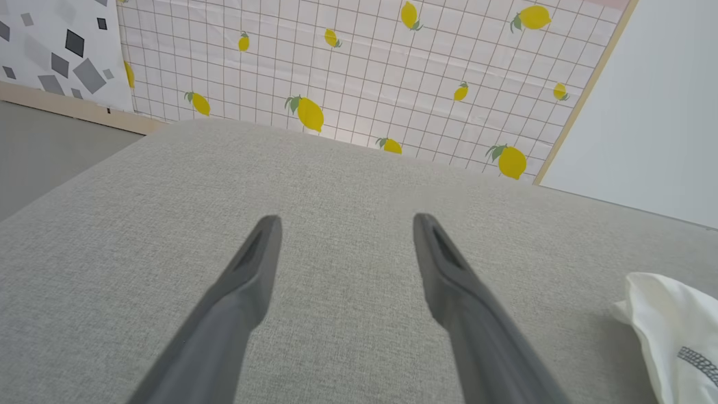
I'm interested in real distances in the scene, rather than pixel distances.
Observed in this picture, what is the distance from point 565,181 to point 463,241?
978 mm

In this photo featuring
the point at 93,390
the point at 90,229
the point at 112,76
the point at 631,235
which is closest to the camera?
the point at 93,390

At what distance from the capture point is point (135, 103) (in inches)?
38.90

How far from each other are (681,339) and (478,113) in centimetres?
78.2

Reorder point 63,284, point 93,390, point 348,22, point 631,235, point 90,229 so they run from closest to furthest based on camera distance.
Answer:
point 93,390
point 63,284
point 90,229
point 631,235
point 348,22

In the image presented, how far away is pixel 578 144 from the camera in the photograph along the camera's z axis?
106.4 centimetres

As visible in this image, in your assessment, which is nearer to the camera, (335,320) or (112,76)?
(335,320)

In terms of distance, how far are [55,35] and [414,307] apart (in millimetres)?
1260

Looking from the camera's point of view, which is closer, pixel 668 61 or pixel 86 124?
pixel 668 61

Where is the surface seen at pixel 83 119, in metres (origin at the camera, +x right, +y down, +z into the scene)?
(-0.919, -0.277, 1.036)

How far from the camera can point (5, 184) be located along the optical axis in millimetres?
766

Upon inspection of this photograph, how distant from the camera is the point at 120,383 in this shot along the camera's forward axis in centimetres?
17.0

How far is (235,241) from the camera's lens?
10.59 inches

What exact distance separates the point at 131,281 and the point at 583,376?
31.1cm

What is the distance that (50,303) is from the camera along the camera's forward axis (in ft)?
0.642

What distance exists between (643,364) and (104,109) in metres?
1.339

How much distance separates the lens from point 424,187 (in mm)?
394

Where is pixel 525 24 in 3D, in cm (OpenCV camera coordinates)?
(38.3, -41.2, 79.5)

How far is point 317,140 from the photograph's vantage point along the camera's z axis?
1.511 feet

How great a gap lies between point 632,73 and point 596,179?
329 mm

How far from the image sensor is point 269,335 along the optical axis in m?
0.210

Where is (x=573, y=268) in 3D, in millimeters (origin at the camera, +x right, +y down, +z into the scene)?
(195, 60, 316)

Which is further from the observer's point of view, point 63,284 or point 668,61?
point 668,61
